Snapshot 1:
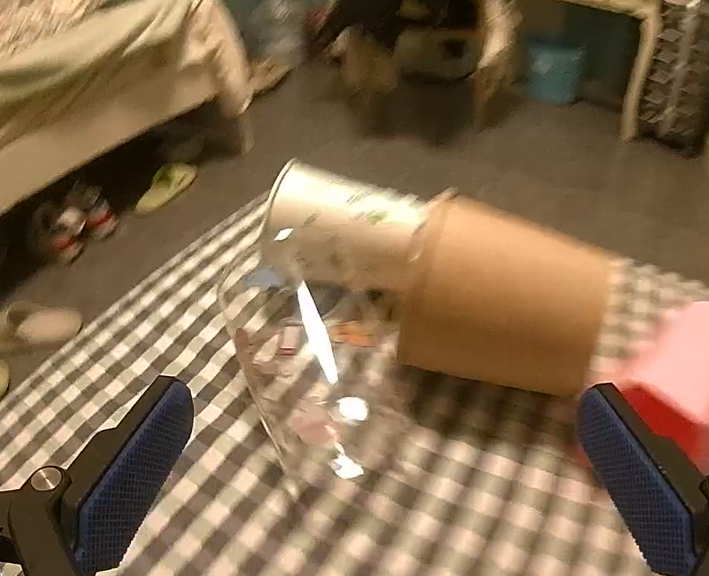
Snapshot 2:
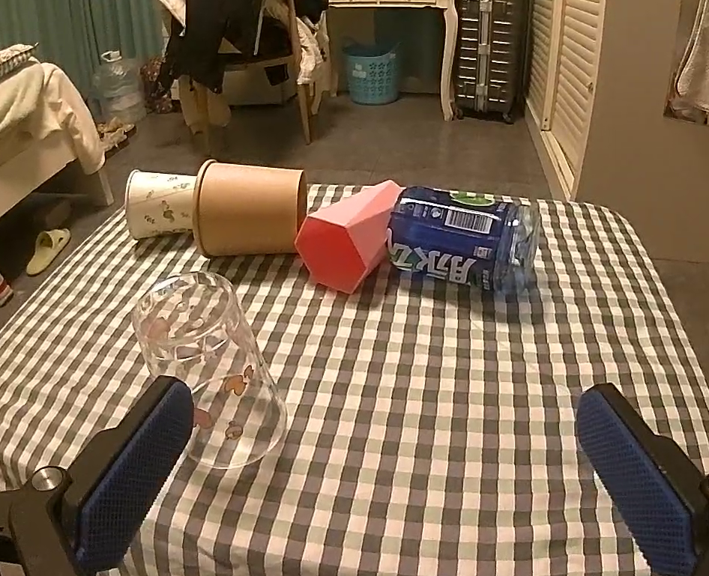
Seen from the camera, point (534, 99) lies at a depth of 2.004 meters.
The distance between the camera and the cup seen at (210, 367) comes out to 0.215 meters.
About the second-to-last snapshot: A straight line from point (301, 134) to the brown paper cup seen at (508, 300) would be 1.675 meters long.
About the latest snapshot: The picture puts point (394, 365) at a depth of 0.308 meters.
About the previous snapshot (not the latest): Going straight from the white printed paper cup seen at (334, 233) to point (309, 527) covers 0.150 meters.
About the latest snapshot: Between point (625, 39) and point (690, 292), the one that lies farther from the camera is point (690, 292).
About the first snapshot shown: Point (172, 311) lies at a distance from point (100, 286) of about 0.966 meters.
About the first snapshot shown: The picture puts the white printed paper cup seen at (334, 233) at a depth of 0.249 meters.
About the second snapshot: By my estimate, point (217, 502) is 0.233 meters from the camera.
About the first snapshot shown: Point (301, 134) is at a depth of 1.722 meters.
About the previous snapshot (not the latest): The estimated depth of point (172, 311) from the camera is 0.273 meters.
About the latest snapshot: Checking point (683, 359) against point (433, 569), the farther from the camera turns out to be point (683, 359).
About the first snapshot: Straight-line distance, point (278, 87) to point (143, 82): 1.189 meters.
